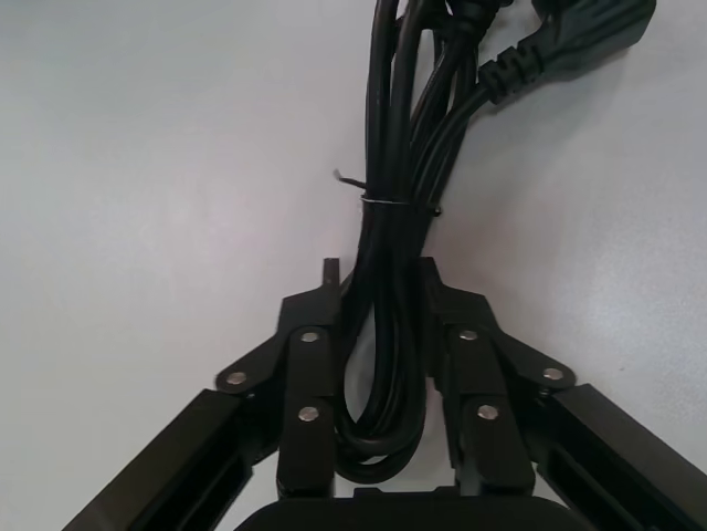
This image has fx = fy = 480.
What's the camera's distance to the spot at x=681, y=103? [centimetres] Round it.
About 15 cm.

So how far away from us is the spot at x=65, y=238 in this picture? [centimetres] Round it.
Depth: 21 cm.

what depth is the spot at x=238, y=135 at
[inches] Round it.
Roughly 8 in.

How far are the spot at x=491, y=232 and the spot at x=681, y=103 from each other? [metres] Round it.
Just about 0.07 m.

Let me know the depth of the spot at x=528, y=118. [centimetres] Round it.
Its depth is about 16 cm.

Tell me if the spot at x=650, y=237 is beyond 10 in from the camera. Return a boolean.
false

